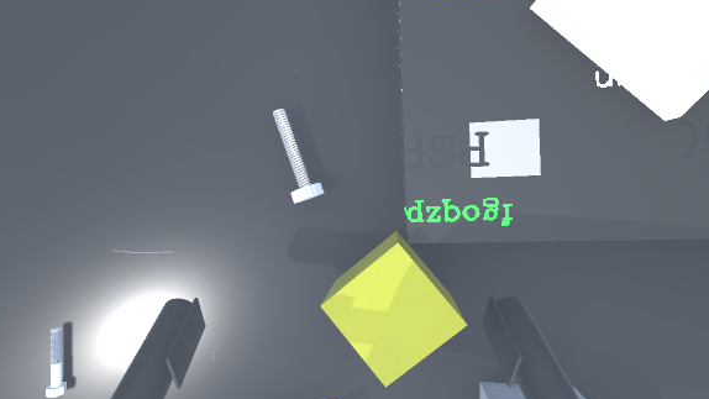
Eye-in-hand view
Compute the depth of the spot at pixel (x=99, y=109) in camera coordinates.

0.148 meters

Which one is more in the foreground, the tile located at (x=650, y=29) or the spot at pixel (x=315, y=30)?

the tile located at (x=650, y=29)

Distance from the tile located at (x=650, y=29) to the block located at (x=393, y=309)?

0.107 meters

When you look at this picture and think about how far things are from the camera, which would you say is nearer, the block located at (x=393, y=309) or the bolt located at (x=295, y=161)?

the block

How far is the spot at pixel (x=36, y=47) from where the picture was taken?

0.150 meters

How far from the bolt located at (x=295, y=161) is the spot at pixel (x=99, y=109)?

0.093 meters

